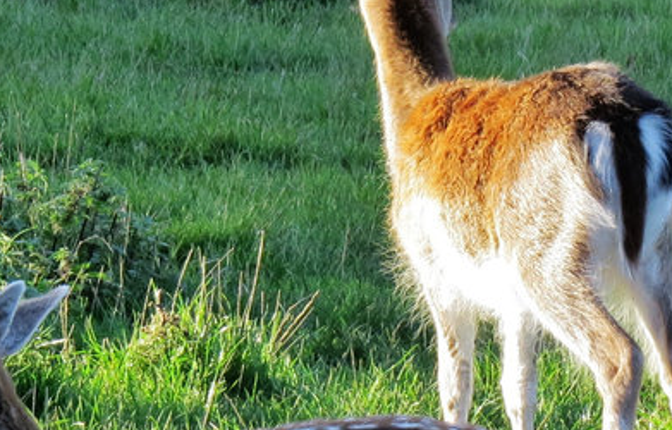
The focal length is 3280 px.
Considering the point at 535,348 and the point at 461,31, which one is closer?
the point at 535,348

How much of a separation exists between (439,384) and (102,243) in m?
1.93

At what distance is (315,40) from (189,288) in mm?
7961

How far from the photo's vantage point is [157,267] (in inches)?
593

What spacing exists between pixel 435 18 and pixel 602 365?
15.0 feet

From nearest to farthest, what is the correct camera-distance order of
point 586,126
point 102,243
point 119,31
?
1. point 586,126
2. point 102,243
3. point 119,31

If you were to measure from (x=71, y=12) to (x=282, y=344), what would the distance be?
9.61m

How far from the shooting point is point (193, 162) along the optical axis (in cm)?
1876

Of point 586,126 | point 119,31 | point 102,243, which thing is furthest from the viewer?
point 119,31

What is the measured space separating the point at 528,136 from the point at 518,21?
12406 mm

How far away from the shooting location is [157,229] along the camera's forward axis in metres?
15.4

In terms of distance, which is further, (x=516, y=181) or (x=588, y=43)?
(x=588, y=43)

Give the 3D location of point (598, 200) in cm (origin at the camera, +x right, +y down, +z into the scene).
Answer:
(92, -5, 1145)

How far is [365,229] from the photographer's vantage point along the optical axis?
17.1 meters

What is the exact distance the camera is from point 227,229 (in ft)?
53.8

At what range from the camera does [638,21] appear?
2460cm

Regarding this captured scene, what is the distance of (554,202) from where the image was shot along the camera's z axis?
11.6 meters

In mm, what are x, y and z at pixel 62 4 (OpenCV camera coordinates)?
(-1952, -1504, 23504)

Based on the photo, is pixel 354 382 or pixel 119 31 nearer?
pixel 354 382

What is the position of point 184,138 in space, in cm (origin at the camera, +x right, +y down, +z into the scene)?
(-88, -44, 1903)

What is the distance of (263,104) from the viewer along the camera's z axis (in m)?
20.5

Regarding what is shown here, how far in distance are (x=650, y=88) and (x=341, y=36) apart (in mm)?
2687

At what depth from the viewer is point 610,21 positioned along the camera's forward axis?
24434 mm
